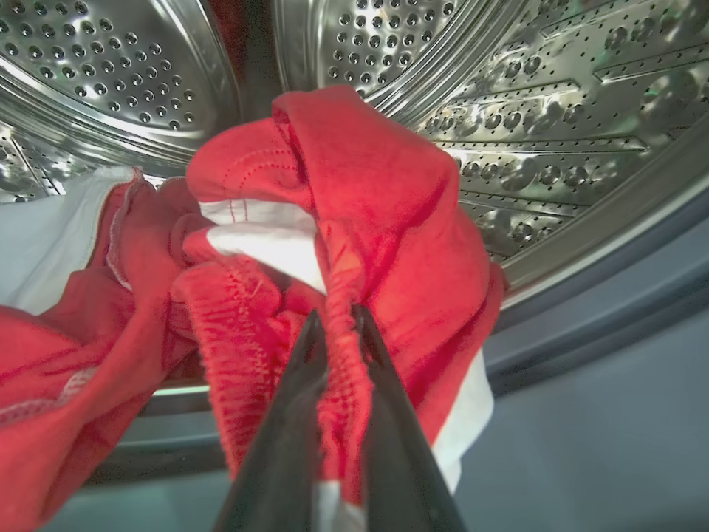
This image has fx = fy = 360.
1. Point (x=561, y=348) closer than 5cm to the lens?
no
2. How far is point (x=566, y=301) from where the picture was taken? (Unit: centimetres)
Point (x=566, y=301) sits about 13.0cm away.
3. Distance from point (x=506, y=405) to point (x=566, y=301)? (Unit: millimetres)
Close to 43mm.
